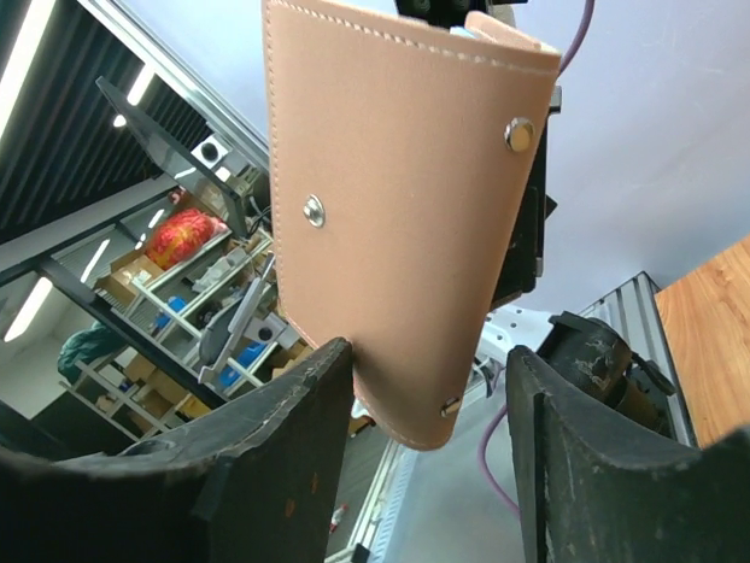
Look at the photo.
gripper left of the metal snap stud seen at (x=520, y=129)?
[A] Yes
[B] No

[A] Yes

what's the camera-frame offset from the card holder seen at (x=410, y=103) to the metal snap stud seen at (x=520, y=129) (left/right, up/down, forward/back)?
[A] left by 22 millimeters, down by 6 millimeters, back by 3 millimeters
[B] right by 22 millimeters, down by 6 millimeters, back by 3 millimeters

[B] right by 22 millimeters, down by 6 millimeters, back by 3 millimeters

